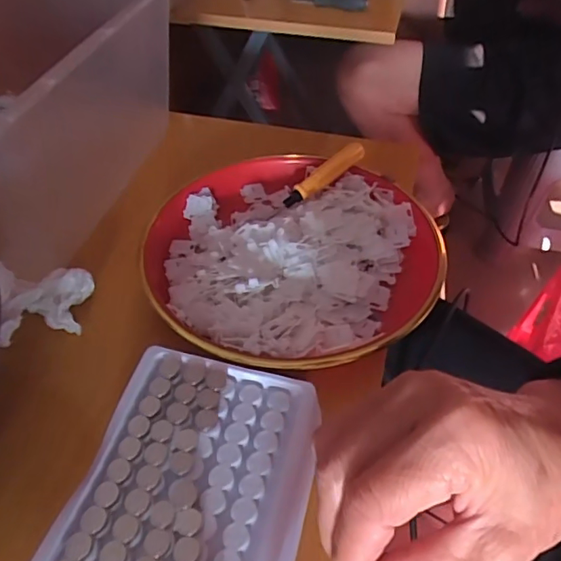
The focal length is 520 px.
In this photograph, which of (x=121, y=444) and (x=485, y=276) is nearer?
(x=121, y=444)

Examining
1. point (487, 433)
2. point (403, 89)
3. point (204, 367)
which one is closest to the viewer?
point (487, 433)

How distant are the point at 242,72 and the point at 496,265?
0.648 meters

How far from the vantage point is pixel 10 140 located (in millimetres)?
291

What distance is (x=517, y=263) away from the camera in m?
1.092

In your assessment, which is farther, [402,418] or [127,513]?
[127,513]

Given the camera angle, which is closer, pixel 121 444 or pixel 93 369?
pixel 121 444

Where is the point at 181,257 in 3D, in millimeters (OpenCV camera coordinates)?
(-76, -18, 402)

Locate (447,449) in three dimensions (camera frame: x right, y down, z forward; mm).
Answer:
(53, 54, 165)

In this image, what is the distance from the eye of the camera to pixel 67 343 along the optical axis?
359 mm

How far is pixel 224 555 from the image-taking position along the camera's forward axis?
22.5cm

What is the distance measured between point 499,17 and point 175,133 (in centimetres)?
69.8

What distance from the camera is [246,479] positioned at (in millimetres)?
247

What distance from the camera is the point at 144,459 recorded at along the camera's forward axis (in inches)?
9.78

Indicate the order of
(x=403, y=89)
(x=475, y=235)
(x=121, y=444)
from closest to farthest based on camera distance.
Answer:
(x=121, y=444) → (x=403, y=89) → (x=475, y=235)

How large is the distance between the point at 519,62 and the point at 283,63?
54.4 cm

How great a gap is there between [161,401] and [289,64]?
3.369 ft

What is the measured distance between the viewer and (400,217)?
1.339ft

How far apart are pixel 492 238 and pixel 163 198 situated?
0.779 m

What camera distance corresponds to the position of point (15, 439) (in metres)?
0.326

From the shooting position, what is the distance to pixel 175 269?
396 millimetres

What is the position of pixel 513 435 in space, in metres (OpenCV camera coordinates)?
(0.078, 0.052, 0.173)

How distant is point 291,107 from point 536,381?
4.034 ft
